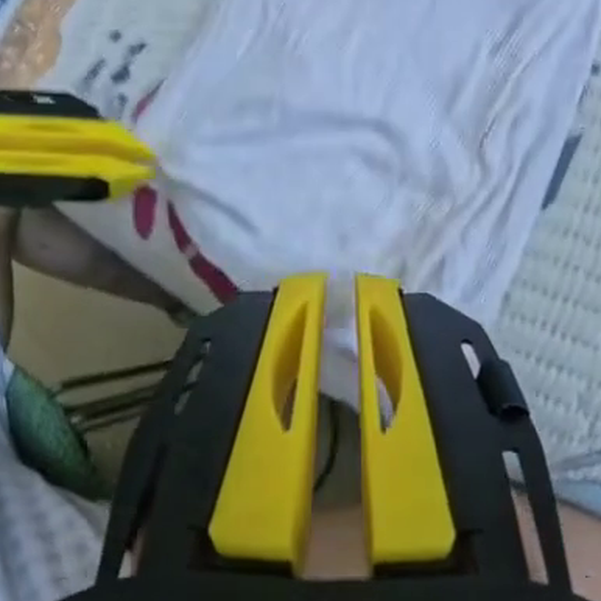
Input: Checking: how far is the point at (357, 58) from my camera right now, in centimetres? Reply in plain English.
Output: From the lens, the point at (357, 58) is about 19.1cm away.
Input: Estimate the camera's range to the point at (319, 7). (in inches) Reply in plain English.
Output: The camera sees the point at (319, 7) at a depth of 8.0in.
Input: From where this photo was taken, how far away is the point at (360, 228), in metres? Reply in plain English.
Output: The point at (360, 228) sits 0.187m from the camera.
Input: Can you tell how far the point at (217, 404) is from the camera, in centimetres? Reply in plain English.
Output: The point at (217, 404) appears at a camera distance of 8.1cm.
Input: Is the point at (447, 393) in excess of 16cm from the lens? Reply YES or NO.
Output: NO
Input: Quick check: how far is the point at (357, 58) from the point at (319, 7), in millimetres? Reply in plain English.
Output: Measured point to point, the point at (357, 58) and the point at (319, 7) are 46mm apart.
